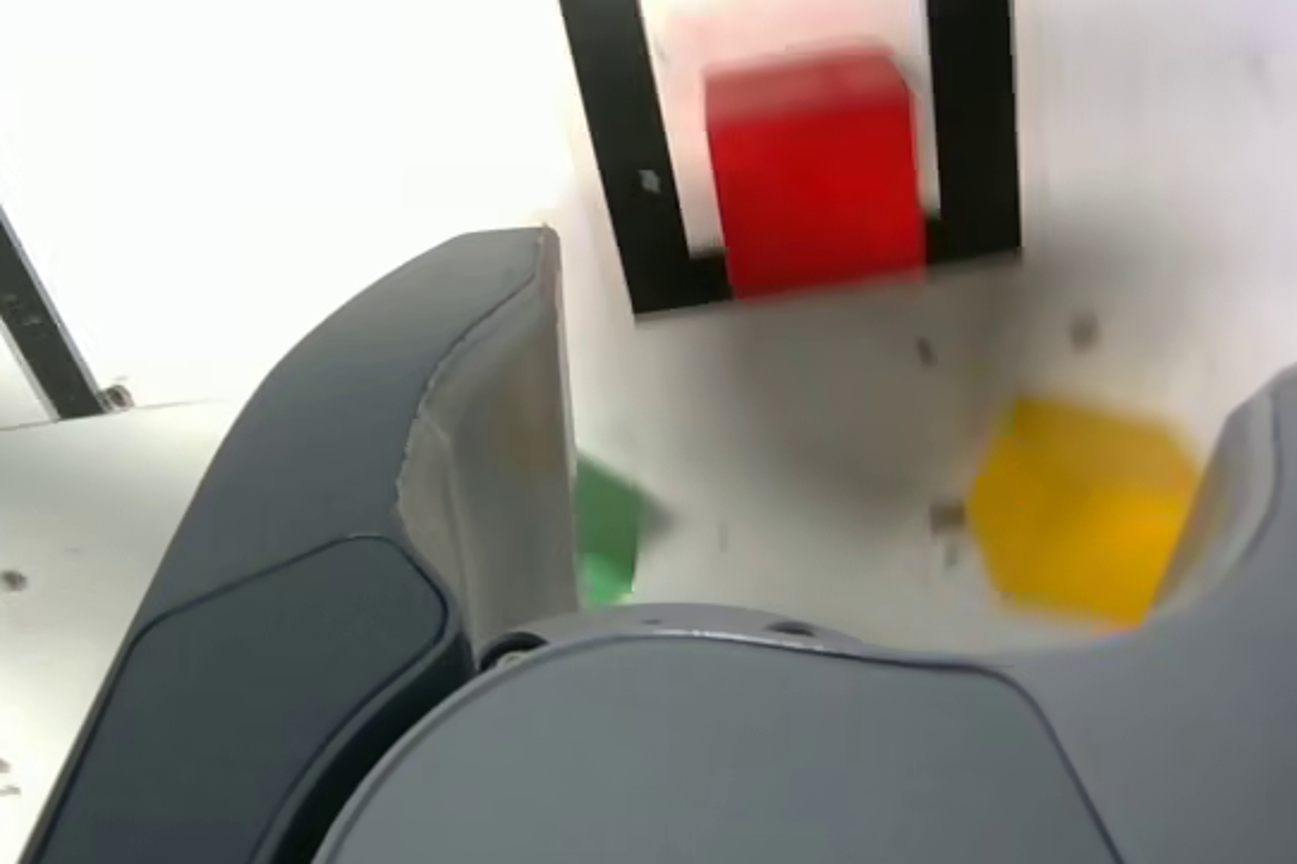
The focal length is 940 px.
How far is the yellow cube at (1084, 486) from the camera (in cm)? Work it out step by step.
True span ≈ 5.5 cm
Edges: (1048, 614), (1107, 409)
Span in pixels = √((1107 − 1048)² + (614 − 409)²) = 213 px
Depth = focal length × true span ÷ span in pixels = 940 × 5.5 ÷ 213 = 24.3 cm
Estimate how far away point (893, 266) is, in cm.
19.2
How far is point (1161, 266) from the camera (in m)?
0.22
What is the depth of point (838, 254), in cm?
19.2
